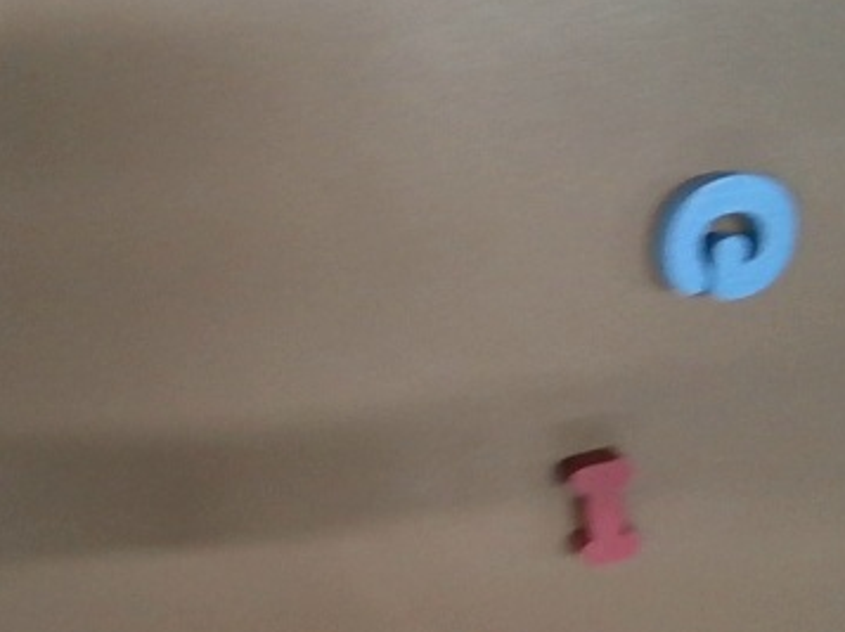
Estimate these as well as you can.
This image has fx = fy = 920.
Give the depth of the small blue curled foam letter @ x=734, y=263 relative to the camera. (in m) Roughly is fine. 0.23 m
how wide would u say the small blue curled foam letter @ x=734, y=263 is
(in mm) 36 mm
